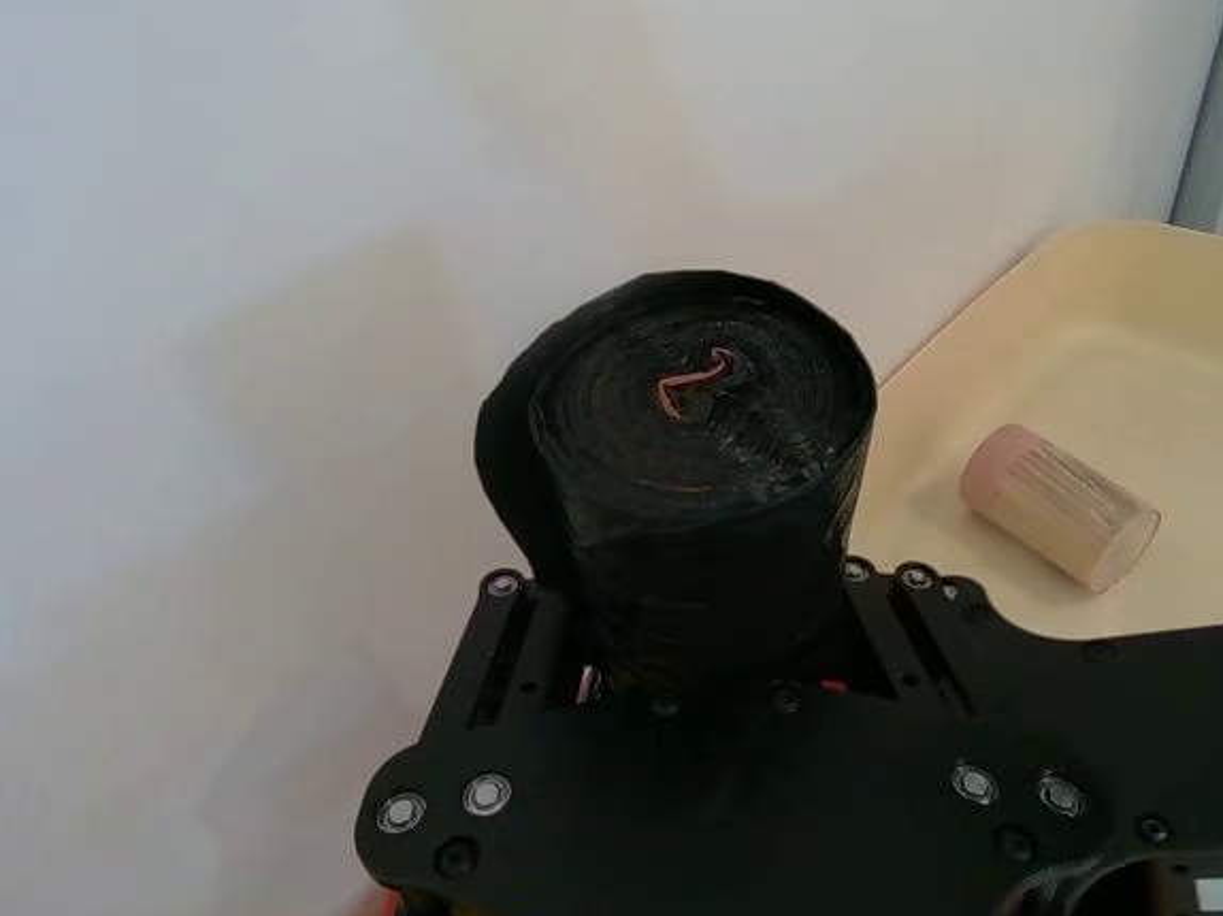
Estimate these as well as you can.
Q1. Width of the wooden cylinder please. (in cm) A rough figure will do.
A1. 5 centimeters.

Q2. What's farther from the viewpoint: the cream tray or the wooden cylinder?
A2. The cream tray.

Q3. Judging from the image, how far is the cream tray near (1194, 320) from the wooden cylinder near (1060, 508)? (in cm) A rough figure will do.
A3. 22 centimeters.

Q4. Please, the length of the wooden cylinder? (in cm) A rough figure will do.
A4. 9 centimeters.

